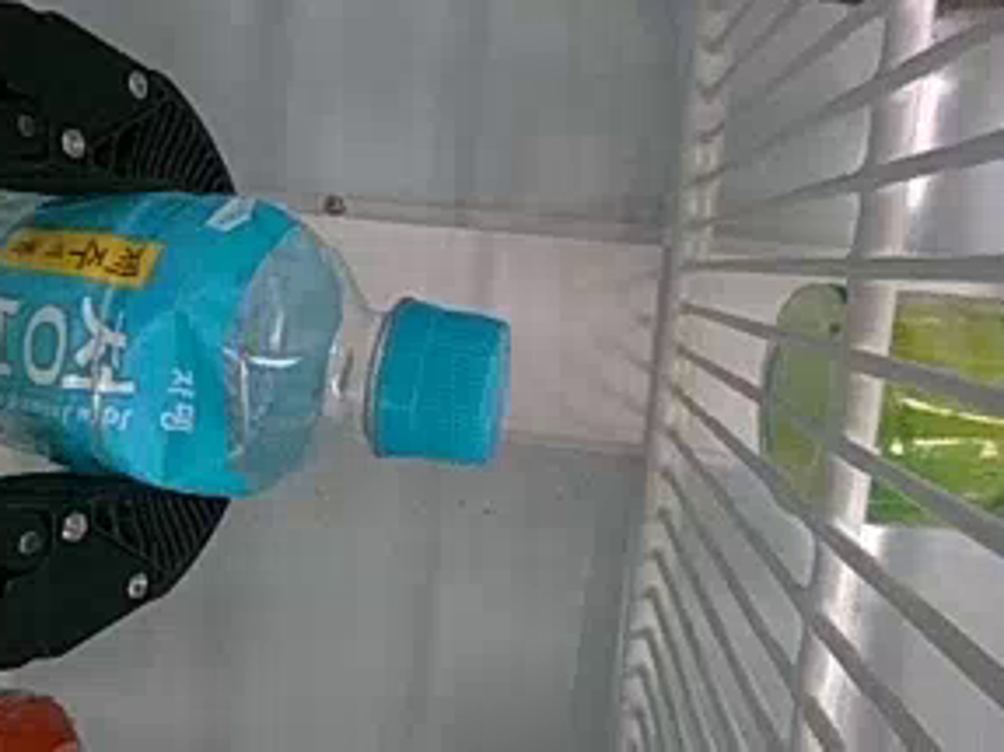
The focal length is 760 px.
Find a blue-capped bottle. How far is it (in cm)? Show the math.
Pixel: (141, 334)
Endpoints: (166, 488), (185, 195)
Size in the image = sqrt((185 - 166)^2 + (488 - 195)^2) = 294 px
Physical size ≈ 5.6 cm
Distance from the camera = focal length * physical size / size in the image = 760 * 5.6 / 294 = 14.5 cm
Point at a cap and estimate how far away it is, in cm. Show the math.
Pixel: (446, 348)
Endpoints: (430, 455), (448, 313)
Size in the image = sqrt((448 - 430)^2 + (455 - 313)^2) = 143 px
Physical size ≈ 2.9 cm
Distance from the camera = focal length * physical size / size in the image = 760 * 2.9 / 143 = 15.4 cm
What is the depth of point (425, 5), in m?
0.328
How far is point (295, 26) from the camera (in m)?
0.332
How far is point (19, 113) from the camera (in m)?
0.120
